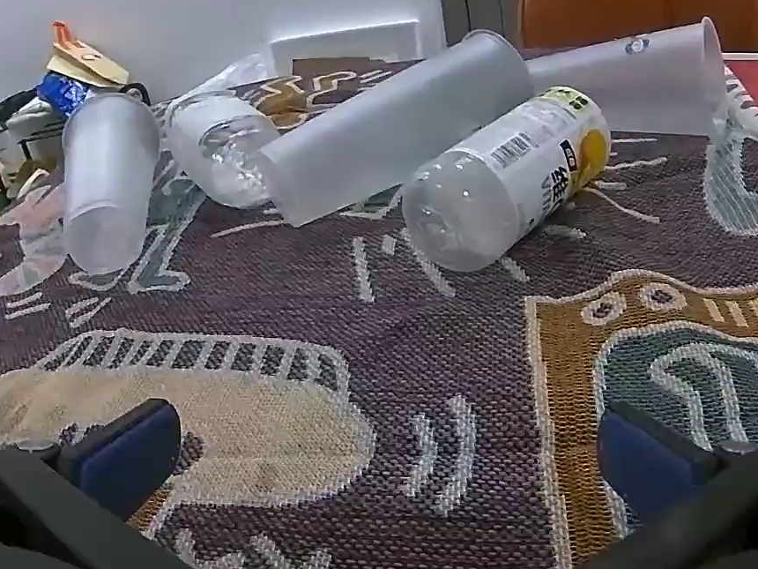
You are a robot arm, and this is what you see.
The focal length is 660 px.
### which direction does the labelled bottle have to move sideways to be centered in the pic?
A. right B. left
B.

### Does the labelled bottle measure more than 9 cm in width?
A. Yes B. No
B.

